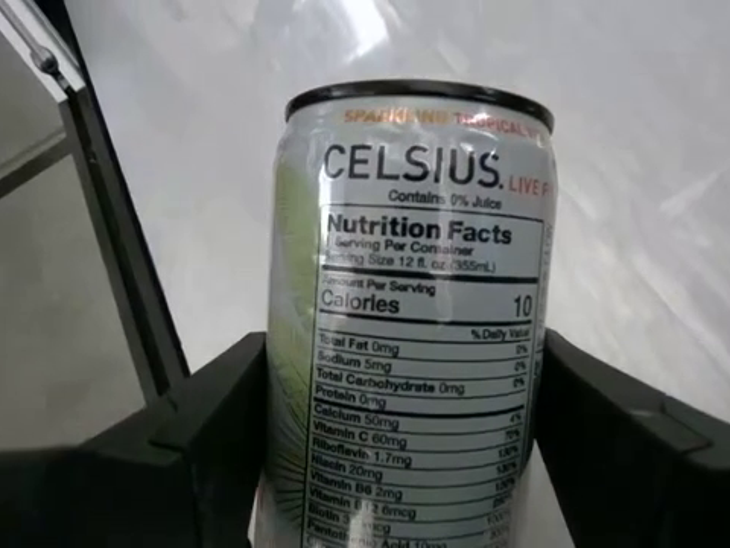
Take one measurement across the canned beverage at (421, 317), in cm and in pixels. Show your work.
Physical size ~ 5.0 cm
Edges: (268, 309), (543, 325)
Apparent size = sqrt((543 - 268)**2 + (325 - 309)**2) = 275 px
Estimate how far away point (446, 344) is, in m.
0.08
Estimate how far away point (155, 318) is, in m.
0.21
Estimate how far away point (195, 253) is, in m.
0.22
